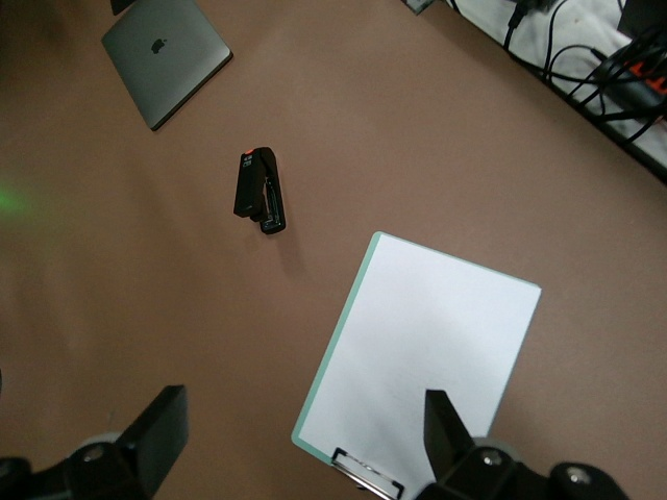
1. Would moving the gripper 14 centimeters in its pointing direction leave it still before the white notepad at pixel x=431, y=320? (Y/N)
Y
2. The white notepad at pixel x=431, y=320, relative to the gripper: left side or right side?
right
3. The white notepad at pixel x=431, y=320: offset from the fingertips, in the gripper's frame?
13.6 centimeters to the right, 6.7 centimeters down, 34.0 centimeters forward
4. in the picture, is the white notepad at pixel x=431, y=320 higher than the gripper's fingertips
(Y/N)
Y
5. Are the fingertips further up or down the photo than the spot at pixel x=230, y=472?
up
